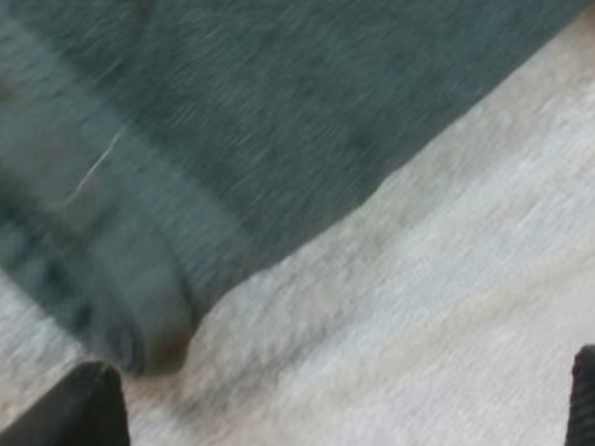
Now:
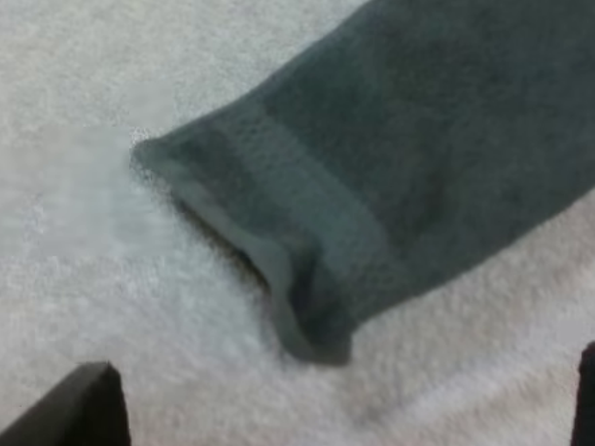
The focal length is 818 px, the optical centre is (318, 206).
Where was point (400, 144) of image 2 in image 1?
[209, 66]
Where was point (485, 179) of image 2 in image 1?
[321, 115]
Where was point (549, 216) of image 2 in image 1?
[398, 162]
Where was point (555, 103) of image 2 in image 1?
[402, 11]
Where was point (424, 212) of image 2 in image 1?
[246, 161]
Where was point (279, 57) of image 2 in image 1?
out of view
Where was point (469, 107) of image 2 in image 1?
[298, 13]
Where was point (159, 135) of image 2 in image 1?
out of view
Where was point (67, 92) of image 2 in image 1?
out of view
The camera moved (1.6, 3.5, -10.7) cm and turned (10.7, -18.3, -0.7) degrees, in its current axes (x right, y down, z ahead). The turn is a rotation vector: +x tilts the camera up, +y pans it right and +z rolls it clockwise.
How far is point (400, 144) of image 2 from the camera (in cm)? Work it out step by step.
Same point in image 1: (209, 66)
Lens distortion: small
With the camera's turn undone = (209, 66) rotated by (-10.7, 18.3, 0.7) degrees = (474, 221)
Parallax in y = 221 - 144 = 77 px
Pixels from centre = 221 - 206 = 15 px
Depth = (focal length * move down - pixels from centre * move ahead) / parallax = (818 * 3.5 - 15 * (-10.7)) / 77 = (2863 - (-160.5)) / 77 = 3023.5 / 77 = 39.3 cm
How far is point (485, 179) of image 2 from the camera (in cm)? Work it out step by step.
Same point in image 1: (321, 115)
Lens distortion: small
With the camera's turn undone = (321, 115) rotated by (-10.7, 18.3, 0.7) degrees = (592, 271)
Parallax in x = 592 - 485 = 107 px
Pixels from centre = 592 - 318 = 274 px
Depth = (focal length * move right - pixels from centre * move ahead) / parallax = (818 * 1.6 - 274 * (-10.7)) / 107 = (1308.8 - (-2931.8)) / 107 = 4240.6 / 107 = 39.6 cm
